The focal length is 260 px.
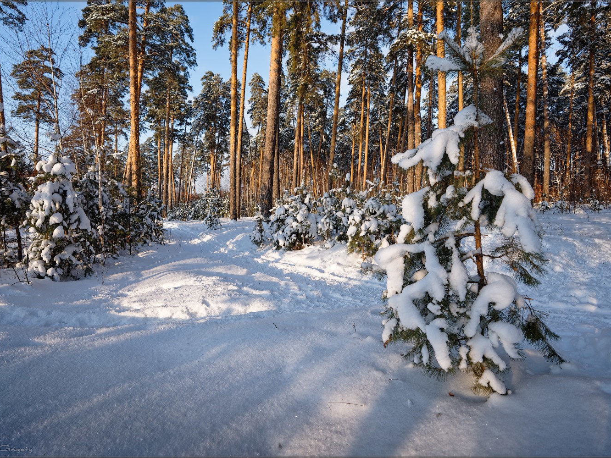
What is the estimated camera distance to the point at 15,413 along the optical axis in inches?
58.7

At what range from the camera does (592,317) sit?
336 centimetres

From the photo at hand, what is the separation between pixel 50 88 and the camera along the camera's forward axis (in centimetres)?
465

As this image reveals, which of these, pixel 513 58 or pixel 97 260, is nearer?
pixel 513 58

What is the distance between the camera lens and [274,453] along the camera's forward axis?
4.47ft

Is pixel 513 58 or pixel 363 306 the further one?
pixel 363 306

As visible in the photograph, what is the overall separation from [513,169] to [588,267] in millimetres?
14871

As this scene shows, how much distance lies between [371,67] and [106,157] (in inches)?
632

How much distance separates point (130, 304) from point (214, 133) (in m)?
25.1

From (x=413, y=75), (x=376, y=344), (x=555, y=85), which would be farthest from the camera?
(x=555, y=85)

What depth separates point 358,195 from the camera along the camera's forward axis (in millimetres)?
7559

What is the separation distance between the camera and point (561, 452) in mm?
1225

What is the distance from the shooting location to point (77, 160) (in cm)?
622

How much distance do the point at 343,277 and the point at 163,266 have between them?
12.0 ft

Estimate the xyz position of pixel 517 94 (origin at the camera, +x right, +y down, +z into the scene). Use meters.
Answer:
(13.33, -8.47, 16.87)

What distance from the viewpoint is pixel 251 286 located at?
4194 mm

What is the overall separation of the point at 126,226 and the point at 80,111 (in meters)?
2.65

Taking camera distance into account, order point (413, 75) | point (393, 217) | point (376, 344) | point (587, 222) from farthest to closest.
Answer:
point (413, 75) > point (587, 222) > point (393, 217) > point (376, 344)

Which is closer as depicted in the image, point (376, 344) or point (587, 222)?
point (376, 344)

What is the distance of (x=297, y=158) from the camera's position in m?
15.4

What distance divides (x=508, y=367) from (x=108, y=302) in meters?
4.24

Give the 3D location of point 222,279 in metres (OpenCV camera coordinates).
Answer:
(-1.36, 0.83, 4.29)

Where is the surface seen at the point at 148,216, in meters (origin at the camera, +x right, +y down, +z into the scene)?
(-4.76, -0.39, 7.89)
